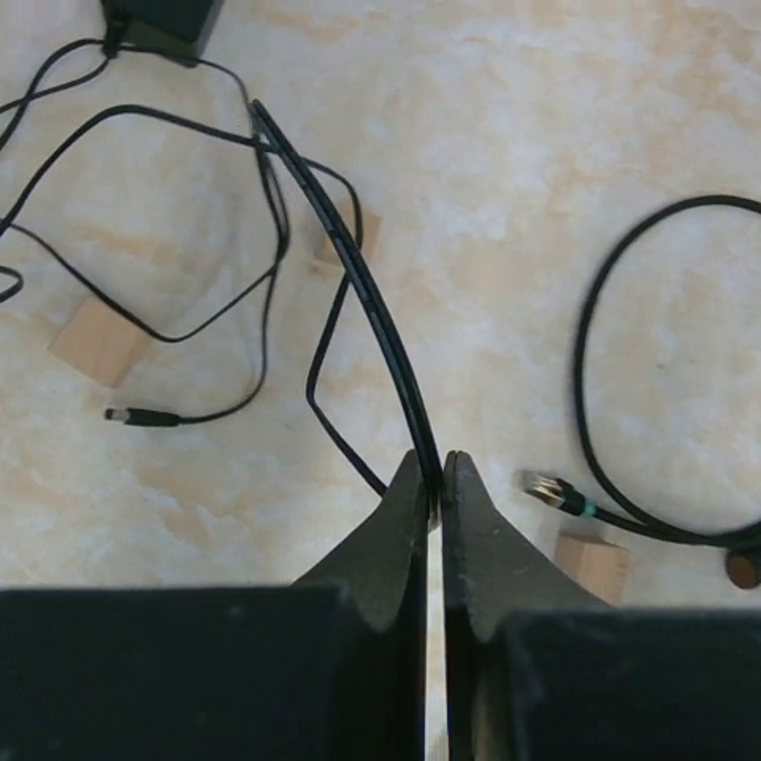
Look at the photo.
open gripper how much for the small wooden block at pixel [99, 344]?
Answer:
About 3.2 cm.
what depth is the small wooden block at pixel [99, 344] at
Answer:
About 30.2 cm.
